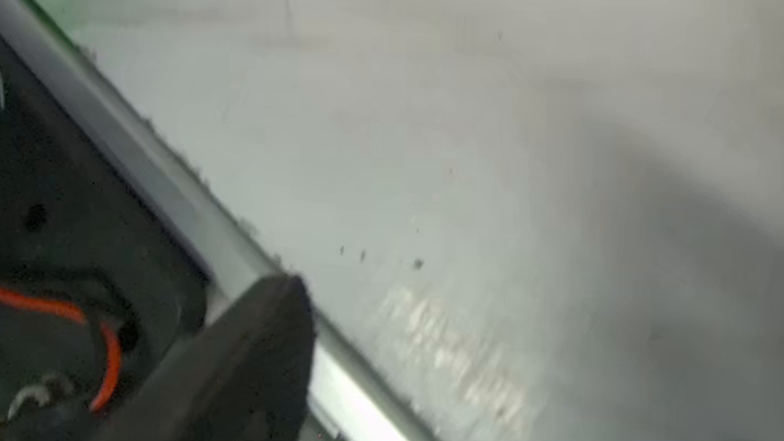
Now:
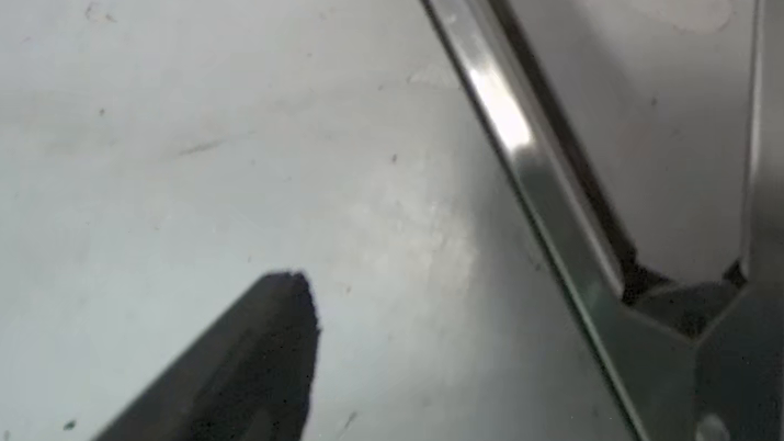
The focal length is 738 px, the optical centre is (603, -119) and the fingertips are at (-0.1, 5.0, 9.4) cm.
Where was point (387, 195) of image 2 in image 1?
[719, 172]
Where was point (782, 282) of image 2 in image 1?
out of view
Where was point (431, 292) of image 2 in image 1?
[742, 259]
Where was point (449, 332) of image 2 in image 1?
[748, 297]
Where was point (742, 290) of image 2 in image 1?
out of view
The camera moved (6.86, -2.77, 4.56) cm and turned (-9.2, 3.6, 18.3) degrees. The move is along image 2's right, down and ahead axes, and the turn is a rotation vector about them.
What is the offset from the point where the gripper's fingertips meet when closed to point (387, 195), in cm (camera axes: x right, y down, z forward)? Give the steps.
Match in image 1: (719, 172)
Lens distortion: small
Corrected for the turn = (719, 172) rotated by (9.2, -3.6, -18.3) degrees = (731, 1)
Disparity in x = 731 - 387 = 344 px
Pixels from centre = 731 - 603 = 128 px
Depth = (focal length * move right - pixels from centre * move ahead) / disparity = (738 * 6.86 - 128 * 4.56) / 344 = (5062.68 - 583.68) / 344 = 4479 / 344 = 13.0 cm
Right of the camera ~ -3.8 cm
Down from the camera ~ 5.2 cm
From the fingertips = (right, down, depth) - fingertips = (-3.8, 5.2, 13.0) - (-0.1, 5.0, 9.4) = (-3.7, 0.2, 3.6) cm
Between the fingers? no
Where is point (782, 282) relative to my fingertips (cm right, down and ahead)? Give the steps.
Match in image 1: out of view, so can't triangulate
Depth ~ 10.1 cm
Right of the camera ~ 2.4 cm
Down from the camera ~ 5.1 cm
From the fingertips = (right, down, depth) - fingertips = (2.4, 5.1, 10.1) - (-0.1, 5.0, 9.4) = (2.5, 0.1, 0.7) cm
Between the fingers? maybe
